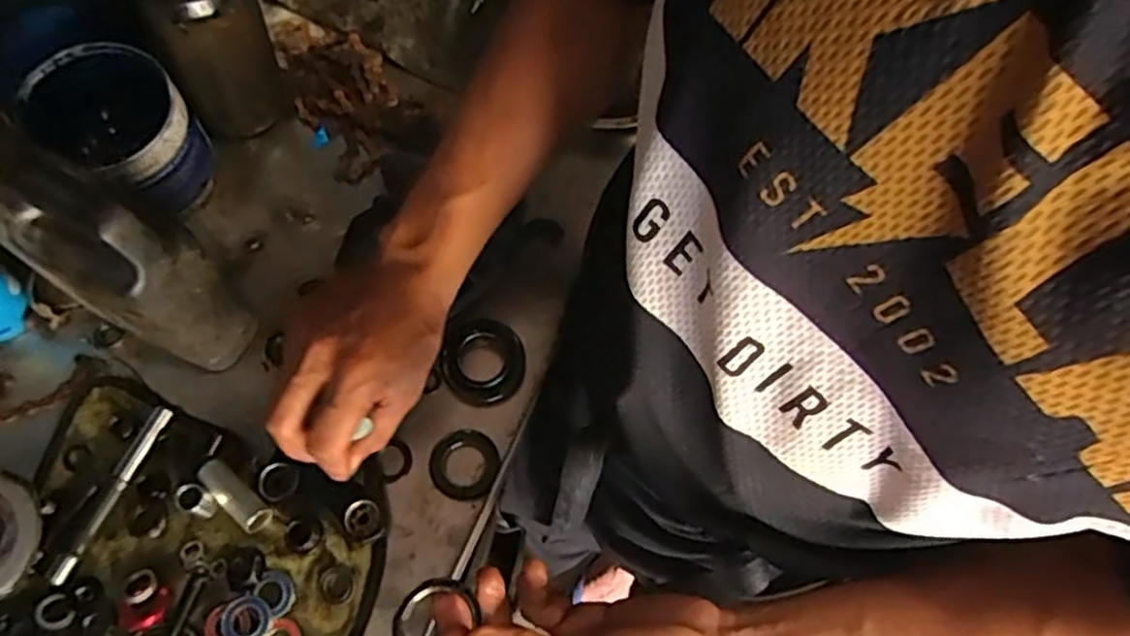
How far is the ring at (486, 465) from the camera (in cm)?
51.4
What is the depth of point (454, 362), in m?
0.53
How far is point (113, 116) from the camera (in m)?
0.50
